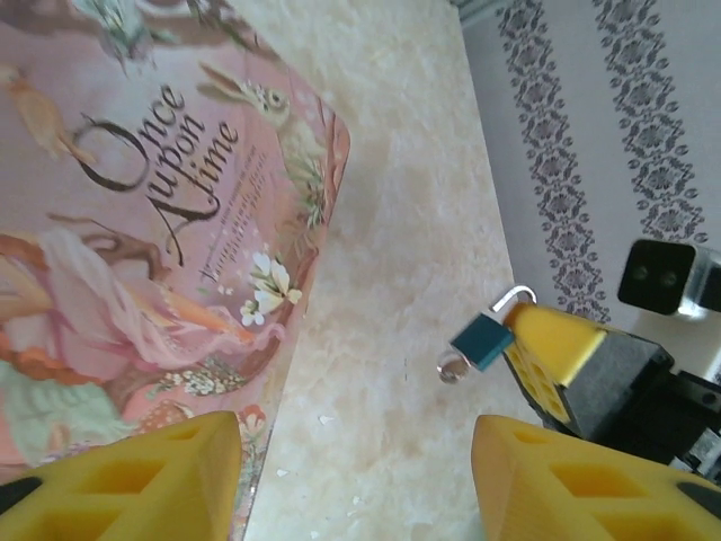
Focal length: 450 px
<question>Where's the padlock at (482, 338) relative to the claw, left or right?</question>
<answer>Right, that's it.</answer>
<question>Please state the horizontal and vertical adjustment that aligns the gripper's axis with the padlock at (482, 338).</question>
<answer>You'd move 6.4 cm right and 5.6 cm down.</answer>
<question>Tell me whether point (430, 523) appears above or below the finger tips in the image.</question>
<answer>In the image, point (430, 523) is below the finger tips.</answer>
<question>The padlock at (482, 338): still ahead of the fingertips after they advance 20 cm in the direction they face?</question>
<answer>No</answer>
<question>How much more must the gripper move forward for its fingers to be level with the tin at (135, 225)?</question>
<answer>9.0 cm along the approach axis.</answer>
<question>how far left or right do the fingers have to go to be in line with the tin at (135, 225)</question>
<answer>About 8.5 cm left, I think.</answer>
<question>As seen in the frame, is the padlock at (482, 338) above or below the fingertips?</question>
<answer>The padlock at (482, 338) appears above the fingertips in the frame.</answer>
